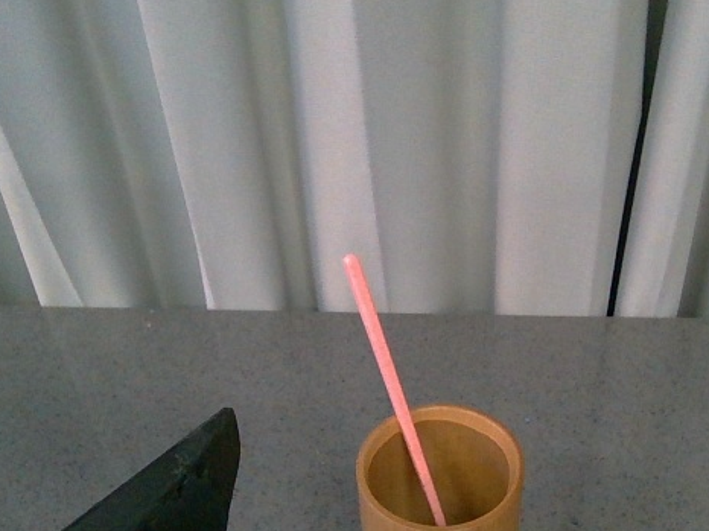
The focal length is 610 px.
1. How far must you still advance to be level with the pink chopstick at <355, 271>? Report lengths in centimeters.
18.7 cm
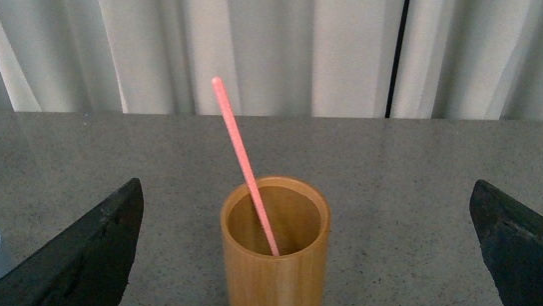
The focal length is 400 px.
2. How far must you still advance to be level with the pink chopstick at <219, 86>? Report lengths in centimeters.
18.8 cm
